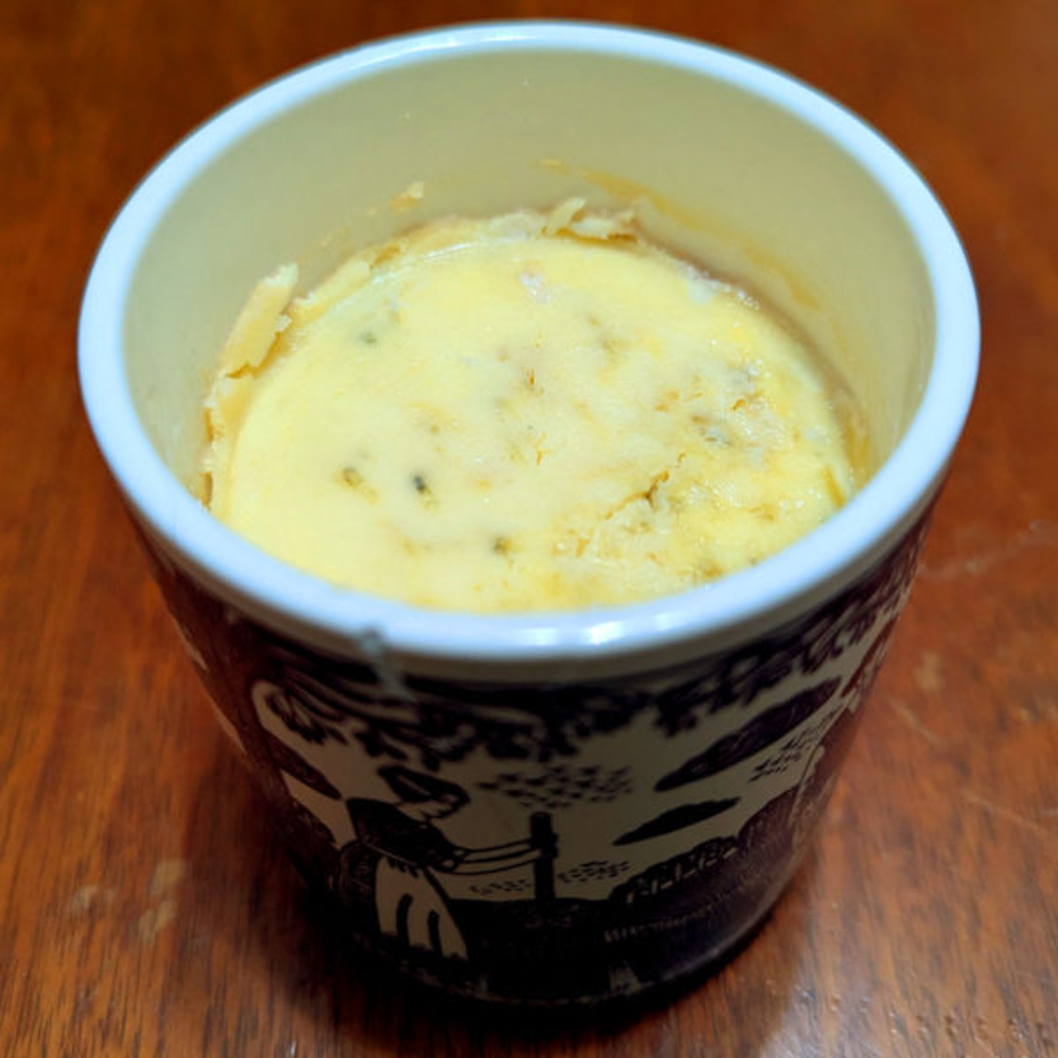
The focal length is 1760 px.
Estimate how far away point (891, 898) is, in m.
0.213
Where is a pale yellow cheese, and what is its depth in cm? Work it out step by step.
Pixel: (519, 418)
Edge pixels: (207, 413), (841, 429)
Size in pixels = √((841 − 207)² + (429 − 413)²) = 634 px
True size ≈ 7.2 cm
Depth = focal length × true size / size in pixels = 1760 × 7.2 / 634 = 20.0 cm
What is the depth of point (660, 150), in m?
0.218
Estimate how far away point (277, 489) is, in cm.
19.5
